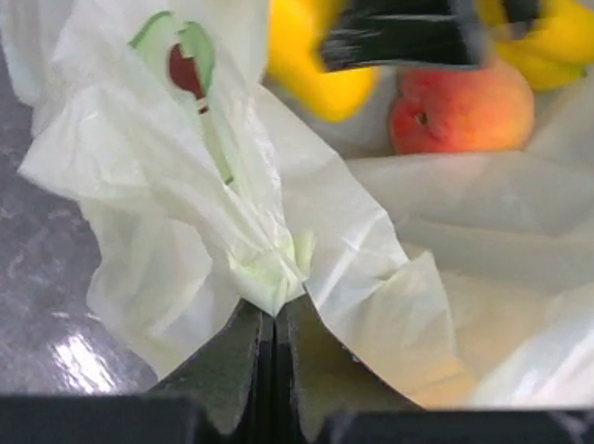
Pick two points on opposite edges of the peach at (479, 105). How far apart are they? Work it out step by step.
True span ≈ 7.6 cm
Edge pixels: (391, 111), (533, 102)
Span in pixels = √((533 - 391)² + (111 - 102)²) = 142 px
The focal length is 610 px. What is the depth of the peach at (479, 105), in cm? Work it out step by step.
Depth = focal length × true span / span in pixels = 610 × 7.6 / 142 = 32.6 cm
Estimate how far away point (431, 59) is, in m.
0.247
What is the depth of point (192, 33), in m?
0.142
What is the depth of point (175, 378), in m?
0.086
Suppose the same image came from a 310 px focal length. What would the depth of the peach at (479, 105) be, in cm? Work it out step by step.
Depth = focal length × true span / span in pixels = 310 × 7.6 / 142 = 16.6 cm
